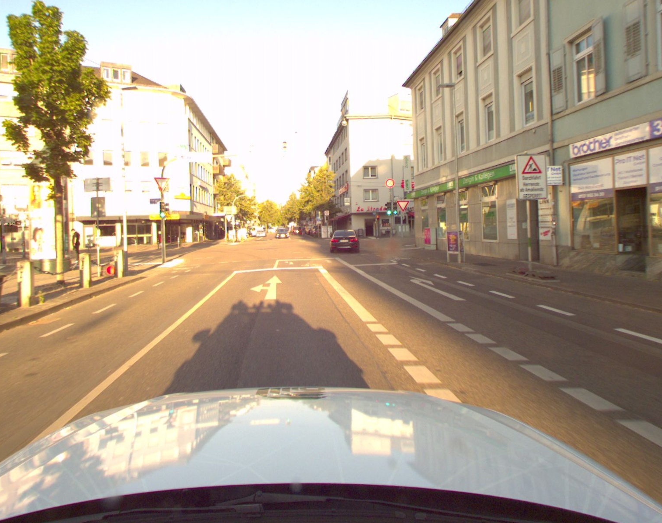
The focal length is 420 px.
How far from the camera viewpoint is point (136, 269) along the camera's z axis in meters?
17.4

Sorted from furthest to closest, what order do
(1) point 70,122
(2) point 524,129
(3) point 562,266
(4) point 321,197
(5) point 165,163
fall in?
(4) point 321,197, (5) point 165,163, (2) point 524,129, (3) point 562,266, (1) point 70,122

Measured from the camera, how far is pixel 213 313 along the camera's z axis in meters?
7.65

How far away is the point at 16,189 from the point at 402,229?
42.1m

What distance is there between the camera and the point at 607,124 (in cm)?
1235

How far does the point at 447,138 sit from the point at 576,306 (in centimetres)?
1669

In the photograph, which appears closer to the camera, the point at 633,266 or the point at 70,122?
the point at 70,122

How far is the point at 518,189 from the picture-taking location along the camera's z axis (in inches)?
484

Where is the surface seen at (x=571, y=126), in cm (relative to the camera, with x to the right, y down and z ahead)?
(739, -421, 1379)

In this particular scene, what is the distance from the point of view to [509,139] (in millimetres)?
17384

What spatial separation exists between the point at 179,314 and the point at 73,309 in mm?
3255

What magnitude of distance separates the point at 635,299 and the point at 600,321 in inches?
71.7

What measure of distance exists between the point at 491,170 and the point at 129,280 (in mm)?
14669

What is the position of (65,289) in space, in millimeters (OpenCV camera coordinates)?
(-7449, 776, 11116)

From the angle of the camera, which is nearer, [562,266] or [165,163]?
[562,266]

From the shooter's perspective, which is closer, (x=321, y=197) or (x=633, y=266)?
(x=633, y=266)

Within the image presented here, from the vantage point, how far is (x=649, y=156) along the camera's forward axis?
36.9 feet

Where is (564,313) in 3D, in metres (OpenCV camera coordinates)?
(4.15, 0.89, 8.27)

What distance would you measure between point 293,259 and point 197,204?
33219 millimetres

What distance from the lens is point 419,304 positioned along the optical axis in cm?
881

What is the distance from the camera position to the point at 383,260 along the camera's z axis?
66.2 feet

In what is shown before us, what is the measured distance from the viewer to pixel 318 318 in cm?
716

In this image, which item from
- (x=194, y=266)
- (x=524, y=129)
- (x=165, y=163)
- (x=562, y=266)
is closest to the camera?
(x=562, y=266)
